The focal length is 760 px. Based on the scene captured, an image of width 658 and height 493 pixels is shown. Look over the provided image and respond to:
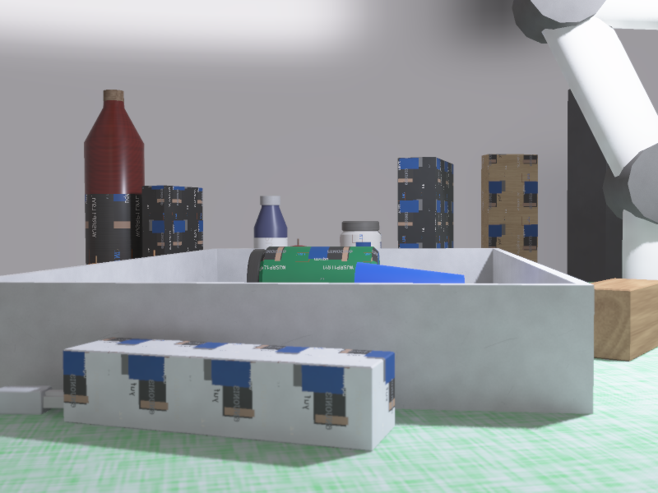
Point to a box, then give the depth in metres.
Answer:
(233, 390), 0.393 metres

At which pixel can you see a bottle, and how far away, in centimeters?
[113,184], 110.3 centimeters

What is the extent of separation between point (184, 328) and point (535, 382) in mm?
214

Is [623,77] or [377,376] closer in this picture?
[377,376]

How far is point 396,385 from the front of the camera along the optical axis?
1.491ft

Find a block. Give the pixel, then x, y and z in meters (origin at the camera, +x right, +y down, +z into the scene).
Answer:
(625, 318), at (0.235, 0.057, 0.601)

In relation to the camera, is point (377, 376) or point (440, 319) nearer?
point (377, 376)

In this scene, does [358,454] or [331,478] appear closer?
[331,478]

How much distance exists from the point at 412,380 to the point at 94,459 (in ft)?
0.61

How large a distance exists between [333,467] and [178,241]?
80.5 cm

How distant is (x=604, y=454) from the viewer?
1.192 feet

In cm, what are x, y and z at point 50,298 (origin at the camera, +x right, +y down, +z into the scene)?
(-17.7, 3.3, 48.1)

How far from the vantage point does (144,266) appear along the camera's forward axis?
31.47 inches

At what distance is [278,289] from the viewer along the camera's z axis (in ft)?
1.51

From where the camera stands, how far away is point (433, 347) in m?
0.45

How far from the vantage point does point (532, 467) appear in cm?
34.5

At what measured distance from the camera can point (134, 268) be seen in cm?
77.2

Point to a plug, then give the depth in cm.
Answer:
(30, 399), 44.4 cm

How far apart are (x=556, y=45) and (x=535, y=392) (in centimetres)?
54.0

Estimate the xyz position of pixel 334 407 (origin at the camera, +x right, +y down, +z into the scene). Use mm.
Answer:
(3, 80, 375)

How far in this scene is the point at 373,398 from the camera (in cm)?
37.0
